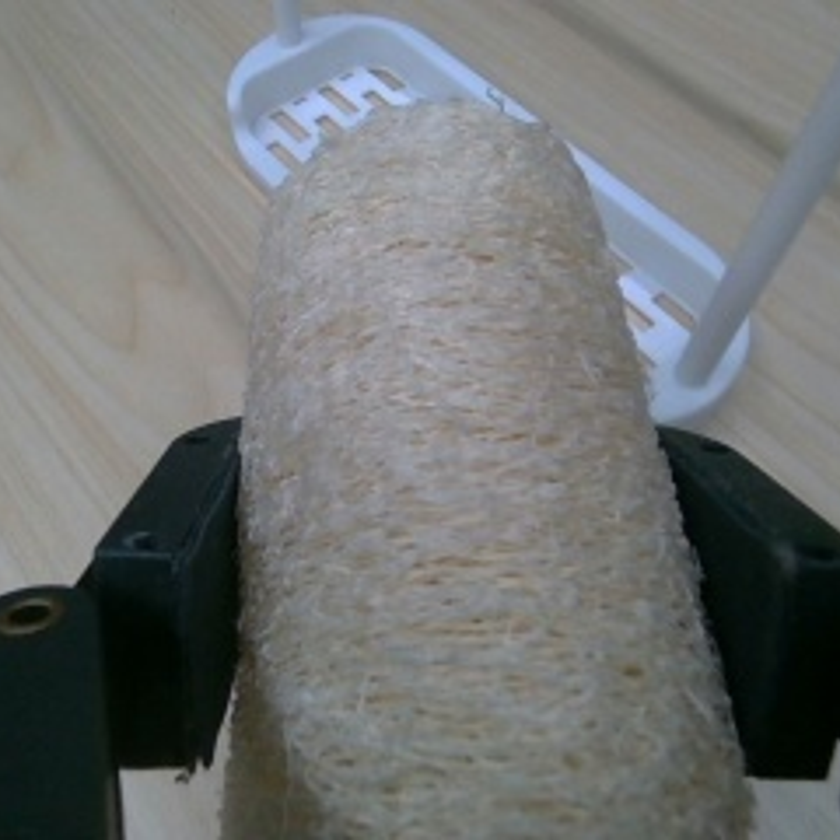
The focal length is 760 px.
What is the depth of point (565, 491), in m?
0.070
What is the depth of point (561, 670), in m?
0.061
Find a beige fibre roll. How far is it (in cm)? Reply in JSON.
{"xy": [481, 698], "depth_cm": 6.0}
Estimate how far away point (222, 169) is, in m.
0.224
